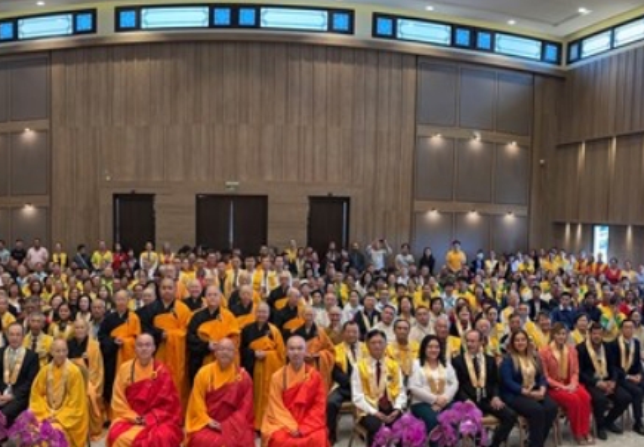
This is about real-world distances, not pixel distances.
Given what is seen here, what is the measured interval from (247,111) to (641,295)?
33.4ft

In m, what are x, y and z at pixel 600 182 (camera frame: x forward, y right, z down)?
(19.78, 7.05, -1.02)

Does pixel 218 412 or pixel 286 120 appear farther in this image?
pixel 286 120

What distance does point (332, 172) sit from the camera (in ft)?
64.4

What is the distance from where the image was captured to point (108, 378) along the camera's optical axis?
8.16 m

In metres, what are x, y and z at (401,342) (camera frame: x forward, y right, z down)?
(7.48, 0.77, 1.20)

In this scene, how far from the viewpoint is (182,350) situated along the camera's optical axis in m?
8.40

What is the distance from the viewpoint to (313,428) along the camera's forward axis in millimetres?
6309

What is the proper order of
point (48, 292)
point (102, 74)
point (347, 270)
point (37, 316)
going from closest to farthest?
1. point (37, 316)
2. point (48, 292)
3. point (347, 270)
4. point (102, 74)

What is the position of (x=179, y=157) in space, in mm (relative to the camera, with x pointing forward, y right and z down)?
(19016, -3758, -1699)

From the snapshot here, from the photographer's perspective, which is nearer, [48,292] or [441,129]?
[48,292]

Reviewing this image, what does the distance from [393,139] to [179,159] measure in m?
5.67

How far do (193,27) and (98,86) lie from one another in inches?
114

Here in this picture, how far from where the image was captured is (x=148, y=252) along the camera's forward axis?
15.7 meters

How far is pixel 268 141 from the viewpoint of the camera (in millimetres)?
19266

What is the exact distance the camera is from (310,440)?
6.19m

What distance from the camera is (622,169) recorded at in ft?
62.3

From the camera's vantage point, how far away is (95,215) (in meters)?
19.0

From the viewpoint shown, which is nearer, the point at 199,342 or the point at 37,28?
the point at 199,342

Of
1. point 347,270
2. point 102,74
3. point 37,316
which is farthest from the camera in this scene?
point 102,74

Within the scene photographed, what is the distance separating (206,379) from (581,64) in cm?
1760

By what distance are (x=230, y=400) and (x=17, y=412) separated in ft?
7.27

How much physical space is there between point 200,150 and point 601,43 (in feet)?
35.4
